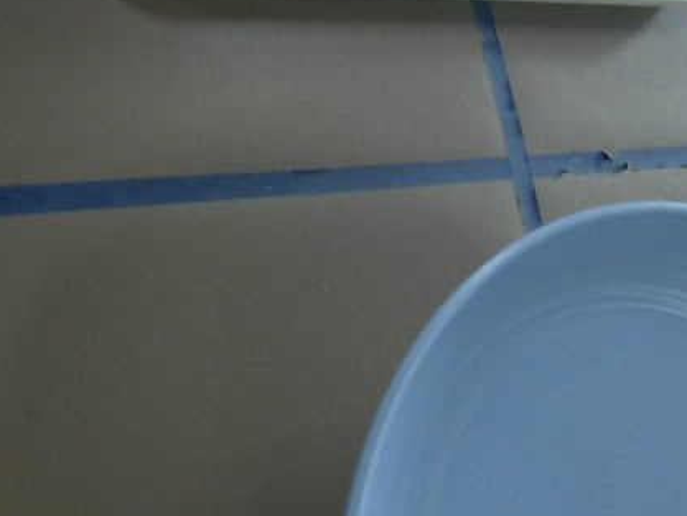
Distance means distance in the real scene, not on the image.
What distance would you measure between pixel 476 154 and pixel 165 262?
13.8 cm

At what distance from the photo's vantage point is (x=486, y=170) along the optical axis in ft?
1.038

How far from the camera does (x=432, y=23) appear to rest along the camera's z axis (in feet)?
1.048

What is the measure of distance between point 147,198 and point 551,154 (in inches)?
6.93

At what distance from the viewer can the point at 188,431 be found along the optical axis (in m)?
0.243

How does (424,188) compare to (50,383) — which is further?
(424,188)

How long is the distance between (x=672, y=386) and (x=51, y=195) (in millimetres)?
195

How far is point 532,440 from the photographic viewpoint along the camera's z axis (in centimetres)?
21.1

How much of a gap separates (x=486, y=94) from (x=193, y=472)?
192mm

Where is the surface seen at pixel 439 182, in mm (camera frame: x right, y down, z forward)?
(38, -30, 305)

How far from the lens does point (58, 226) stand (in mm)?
237

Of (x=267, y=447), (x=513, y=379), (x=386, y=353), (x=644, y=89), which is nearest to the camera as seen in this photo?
(x=513, y=379)

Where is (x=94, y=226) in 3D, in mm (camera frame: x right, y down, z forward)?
(-80, -10, 242)

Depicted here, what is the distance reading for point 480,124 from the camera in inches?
12.59

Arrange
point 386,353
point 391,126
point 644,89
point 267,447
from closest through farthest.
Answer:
point 267,447 → point 386,353 → point 391,126 → point 644,89

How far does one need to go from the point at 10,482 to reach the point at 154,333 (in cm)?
5.9

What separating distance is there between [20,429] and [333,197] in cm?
13.2

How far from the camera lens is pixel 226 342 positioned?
0.835 feet

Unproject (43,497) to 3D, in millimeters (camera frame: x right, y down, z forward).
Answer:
(-87, 69, 220)

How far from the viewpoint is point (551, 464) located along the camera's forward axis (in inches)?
8.40

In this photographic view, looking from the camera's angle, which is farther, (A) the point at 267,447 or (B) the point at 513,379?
(A) the point at 267,447

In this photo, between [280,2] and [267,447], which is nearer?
[267,447]

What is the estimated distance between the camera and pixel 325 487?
0.854 feet
